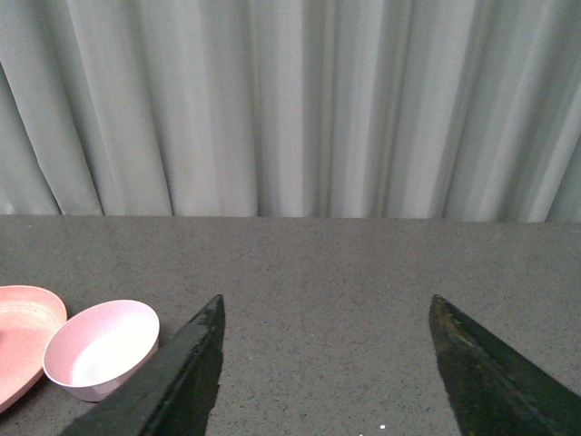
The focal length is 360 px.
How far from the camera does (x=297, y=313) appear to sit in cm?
49.5

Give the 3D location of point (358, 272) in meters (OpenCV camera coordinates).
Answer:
(0.106, 0.080, 0.571)

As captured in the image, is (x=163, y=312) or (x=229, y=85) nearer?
(x=163, y=312)

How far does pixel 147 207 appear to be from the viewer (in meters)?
0.72

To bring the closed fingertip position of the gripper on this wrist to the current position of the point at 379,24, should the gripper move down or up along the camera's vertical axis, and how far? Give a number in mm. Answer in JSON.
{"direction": "up", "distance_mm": 330}

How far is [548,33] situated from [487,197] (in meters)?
0.29

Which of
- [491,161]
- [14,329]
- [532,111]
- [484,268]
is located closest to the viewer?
[14,329]

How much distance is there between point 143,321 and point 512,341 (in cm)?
46.5

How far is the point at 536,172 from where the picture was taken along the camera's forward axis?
2.239 feet

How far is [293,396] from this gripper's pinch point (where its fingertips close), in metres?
0.34

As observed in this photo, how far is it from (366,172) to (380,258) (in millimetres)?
180

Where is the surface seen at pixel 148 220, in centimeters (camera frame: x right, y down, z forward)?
(-28.4, -0.4, 71.7)

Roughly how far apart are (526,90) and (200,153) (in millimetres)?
570

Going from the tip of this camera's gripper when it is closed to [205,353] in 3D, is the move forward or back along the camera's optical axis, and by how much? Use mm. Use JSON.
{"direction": "back", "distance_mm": 18}

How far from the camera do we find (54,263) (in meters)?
0.60

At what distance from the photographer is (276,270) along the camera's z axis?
1.899 ft

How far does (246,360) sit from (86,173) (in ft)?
1.65

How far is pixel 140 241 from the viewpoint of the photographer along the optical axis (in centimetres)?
65.5

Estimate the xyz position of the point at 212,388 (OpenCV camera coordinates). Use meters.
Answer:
(-0.019, 0.041, 0.089)

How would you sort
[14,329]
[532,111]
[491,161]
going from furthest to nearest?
[491,161], [532,111], [14,329]

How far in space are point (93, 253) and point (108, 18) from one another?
0.38 m

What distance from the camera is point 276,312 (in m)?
0.50

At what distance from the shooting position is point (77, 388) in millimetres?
355

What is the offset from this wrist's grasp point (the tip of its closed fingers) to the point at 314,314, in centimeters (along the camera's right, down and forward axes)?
(2.4, 10.3, 39.3)

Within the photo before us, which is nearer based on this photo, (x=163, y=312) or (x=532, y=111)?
(x=163, y=312)

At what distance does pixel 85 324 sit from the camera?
17.26 inches

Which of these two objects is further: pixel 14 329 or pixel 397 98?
pixel 397 98
